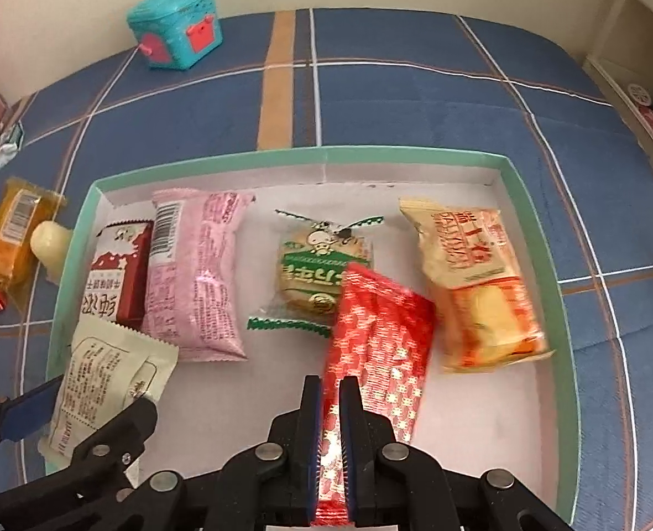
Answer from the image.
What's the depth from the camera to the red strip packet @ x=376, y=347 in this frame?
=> ~15 cm
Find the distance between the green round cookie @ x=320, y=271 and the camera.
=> ~17 cm
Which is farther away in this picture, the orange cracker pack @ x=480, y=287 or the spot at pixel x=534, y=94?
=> the spot at pixel x=534, y=94
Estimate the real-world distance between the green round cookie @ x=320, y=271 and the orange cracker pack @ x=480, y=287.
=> ~8 cm
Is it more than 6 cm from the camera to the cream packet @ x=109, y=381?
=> yes
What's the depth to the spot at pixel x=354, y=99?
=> ~26 cm
